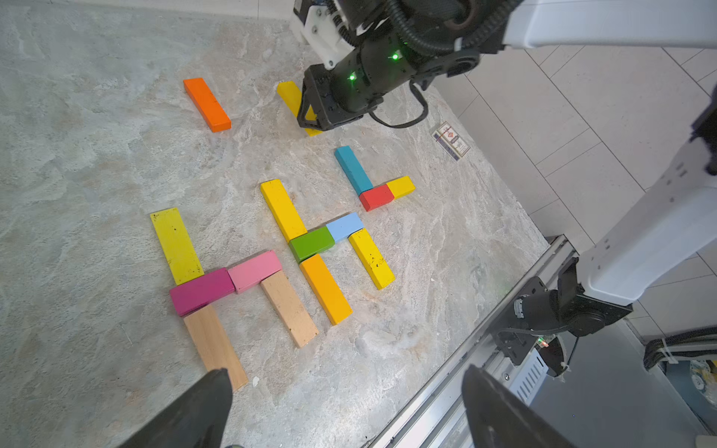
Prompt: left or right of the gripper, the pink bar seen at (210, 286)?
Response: left

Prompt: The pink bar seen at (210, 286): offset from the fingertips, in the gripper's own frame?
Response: left by 155 mm; down by 88 mm; forward by 165 mm

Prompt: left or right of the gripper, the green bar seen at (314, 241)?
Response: left

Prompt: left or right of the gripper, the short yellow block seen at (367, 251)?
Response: right

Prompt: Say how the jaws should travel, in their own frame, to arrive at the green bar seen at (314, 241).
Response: left by 47 mm; down by 80 mm; forward by 250 mm

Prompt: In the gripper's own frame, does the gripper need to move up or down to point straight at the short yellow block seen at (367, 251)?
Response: down

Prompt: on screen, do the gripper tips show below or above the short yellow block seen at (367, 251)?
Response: below

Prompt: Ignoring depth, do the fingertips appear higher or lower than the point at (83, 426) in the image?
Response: higher

